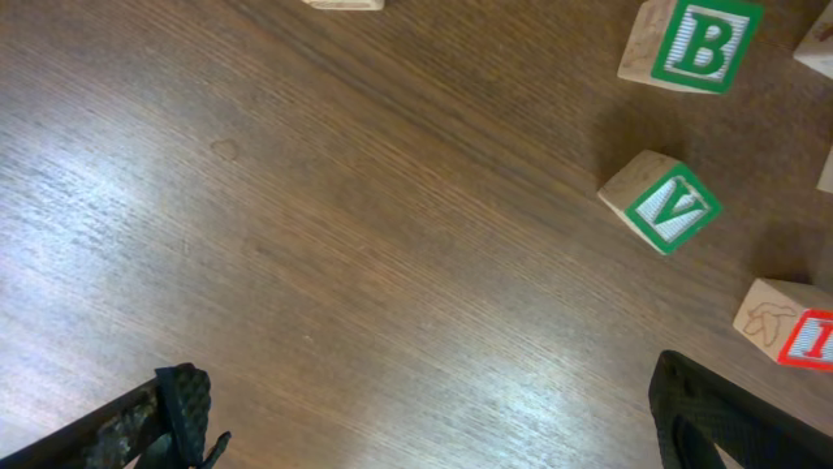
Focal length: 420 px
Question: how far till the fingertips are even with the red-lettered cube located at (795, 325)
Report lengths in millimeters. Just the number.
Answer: 82

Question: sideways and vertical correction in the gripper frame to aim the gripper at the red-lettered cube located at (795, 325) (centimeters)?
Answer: right by 17.2; down by 4.8

